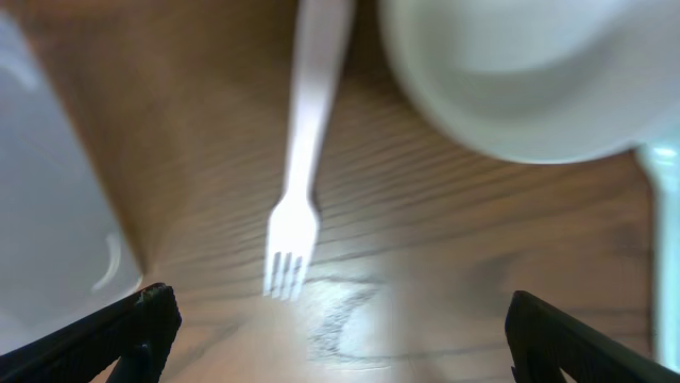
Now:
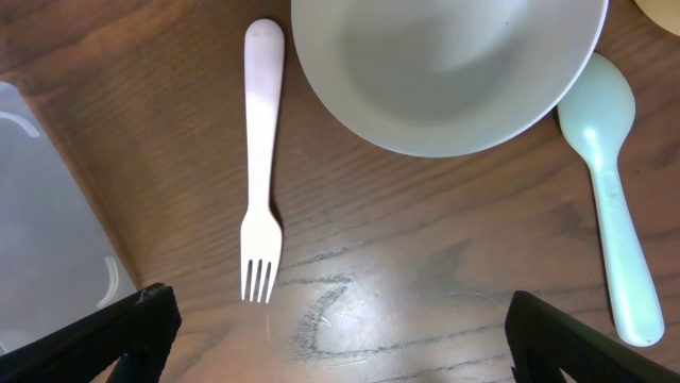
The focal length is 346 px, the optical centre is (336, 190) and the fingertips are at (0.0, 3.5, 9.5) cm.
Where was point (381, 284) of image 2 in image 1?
[417, 290]
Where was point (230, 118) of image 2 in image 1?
[268, 93]
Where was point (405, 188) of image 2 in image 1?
[457, 190]
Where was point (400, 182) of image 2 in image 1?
[453, 183]
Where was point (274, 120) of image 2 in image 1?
[327, 99]
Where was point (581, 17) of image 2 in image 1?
out of view
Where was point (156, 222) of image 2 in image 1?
[172, 200]
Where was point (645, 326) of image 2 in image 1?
out of view
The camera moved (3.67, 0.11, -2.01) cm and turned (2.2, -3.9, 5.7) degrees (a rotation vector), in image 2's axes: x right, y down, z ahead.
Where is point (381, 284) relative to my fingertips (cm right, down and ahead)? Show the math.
Match in image 1: (417, 290)
Lens distortion: small
Without the rotation = (417, 290) rotated by (-2.2, 3.9, -5.7) degrees = (454, 297)
Shift in x = 454 - 381 = 73 px
Pixels from centre = 454 - 336 = 118 px
Depth = (focal length * move right - pixels from centre * move ahead) / shift = (346 * 3.67 - 118 * (-2.01)) / 73 = (1269.82 - (-237.18)) / 73 = 1507 / 73 = 20.6 cm
Right of the camera = (x - centre x) * depth / focal length = (381 - 336) * 20.6 / 346 = 2.7 cm
Down from the camera = (y - centre y) * depth / focal length = (284 - 190) * 20.6 / 346 = 5.6 cm
Offset = (right, down, depth) - fingertips = (2.7, 5.6, 20.6) - (0.0, 3.5, 9.5) = (2.7, 2.1, 11.1) cm
Between the fingers? no
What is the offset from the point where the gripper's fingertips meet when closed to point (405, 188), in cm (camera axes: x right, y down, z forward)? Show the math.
Match in image 1: (457, 190)
Lens distortion: small
Without the rotation = (457, 190) rotated by (-2.2, 3.9, -5.7) degrees = (484, 190)
Shift in x = 484 - 405 = 79 px
Pixels from centre = 484 - 336 = 148 px
Depth = (focal length * move right - pixels from centre * move ahead) / shift = (346 * 3.67 - 148 * (-2.01)) / 79 = (1269.82 - (-297.48)) / 79 = 1567.3 / 79 = 19.8 cm
Right of the camera = (x - centre x) * depth / focal length = (405 - 336) * 19.8 / 346 = 3.9 cm
Down from the camera = (y - centre y) * depth / focal length = (188 - 190) * 19.8 / 346 = -0.1 cm
Offset = (right, down, depth) - fingertips = (3.9, -0.1, 19.8) - (0.0, 3.5, 9.5) = (3.9, -3.6, 10.3) cm
Between the fingers? no
